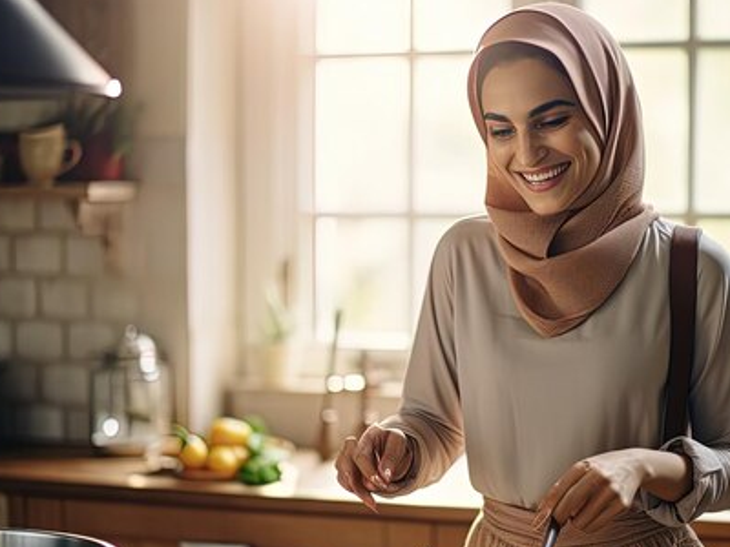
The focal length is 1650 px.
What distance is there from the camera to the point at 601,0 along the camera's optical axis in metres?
4.16

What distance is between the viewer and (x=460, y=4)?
14.0ft

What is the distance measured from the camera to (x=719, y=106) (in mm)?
4066

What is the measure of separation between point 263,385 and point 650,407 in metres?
2.02

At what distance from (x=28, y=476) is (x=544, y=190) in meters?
1.87

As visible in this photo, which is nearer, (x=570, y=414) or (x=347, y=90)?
(x=570, y=414)

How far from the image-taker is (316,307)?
4.50 meters

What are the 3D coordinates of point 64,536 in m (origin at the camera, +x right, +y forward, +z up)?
(-0.42, 2.34, -0.37)

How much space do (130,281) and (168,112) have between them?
1.48ft

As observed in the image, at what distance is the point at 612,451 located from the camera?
249 centimetres

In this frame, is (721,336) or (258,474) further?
(258,474)

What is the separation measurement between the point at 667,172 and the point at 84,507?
64.5 inches

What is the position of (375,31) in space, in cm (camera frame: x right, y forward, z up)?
(3, 438, 64)

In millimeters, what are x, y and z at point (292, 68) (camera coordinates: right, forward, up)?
(-193, 4473, 552)

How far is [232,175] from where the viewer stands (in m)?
4.49

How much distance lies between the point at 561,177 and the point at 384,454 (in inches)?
19.9

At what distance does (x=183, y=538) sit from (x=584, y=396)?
158cm

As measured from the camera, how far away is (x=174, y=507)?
12.6 feet

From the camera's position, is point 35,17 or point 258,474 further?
point 258,474

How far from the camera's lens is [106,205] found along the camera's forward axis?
4.31m

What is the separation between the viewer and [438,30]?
169 inches
